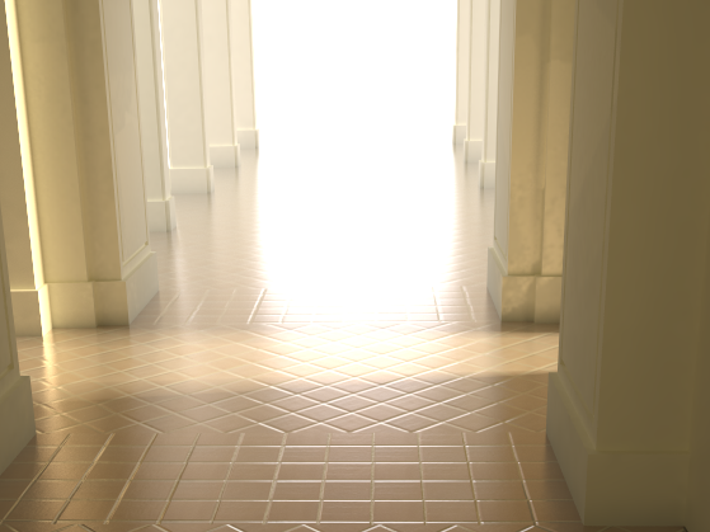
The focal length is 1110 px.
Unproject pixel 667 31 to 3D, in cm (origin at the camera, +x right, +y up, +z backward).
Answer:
(148, 110, -554)

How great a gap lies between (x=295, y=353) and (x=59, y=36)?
347 cm

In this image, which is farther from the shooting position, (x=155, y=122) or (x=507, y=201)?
(x=155, y=122)

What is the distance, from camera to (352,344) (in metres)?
9.69

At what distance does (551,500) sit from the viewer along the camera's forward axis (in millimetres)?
6341

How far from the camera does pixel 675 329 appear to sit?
5.82 metres

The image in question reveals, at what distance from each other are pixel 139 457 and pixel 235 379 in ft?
5.79

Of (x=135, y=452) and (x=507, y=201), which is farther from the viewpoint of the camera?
(x=507, y=201)

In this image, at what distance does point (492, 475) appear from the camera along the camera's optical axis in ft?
22.1

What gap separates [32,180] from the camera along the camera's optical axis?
33.3ft

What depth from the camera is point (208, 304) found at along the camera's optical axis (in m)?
11.3

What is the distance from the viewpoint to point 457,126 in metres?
26.7

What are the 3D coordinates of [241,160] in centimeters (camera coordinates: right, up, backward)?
(-244, 223, -2431)

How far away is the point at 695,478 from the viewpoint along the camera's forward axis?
579cm

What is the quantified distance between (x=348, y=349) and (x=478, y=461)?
2.77 meters

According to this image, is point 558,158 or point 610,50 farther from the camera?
point 558,158

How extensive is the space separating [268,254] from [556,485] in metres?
7.74

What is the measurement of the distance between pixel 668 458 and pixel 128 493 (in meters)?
3.10

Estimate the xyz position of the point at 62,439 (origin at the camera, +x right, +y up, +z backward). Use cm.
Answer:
(-199, -118, -743)

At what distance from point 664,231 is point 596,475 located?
1.33 m

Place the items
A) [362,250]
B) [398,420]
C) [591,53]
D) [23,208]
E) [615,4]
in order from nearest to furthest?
[615,4], [591,53], [398,420], [23,208], [362,250]

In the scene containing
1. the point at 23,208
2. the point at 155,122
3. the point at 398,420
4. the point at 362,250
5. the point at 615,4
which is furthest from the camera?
the point at 155,122

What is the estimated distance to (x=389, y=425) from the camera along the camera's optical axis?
763 cm
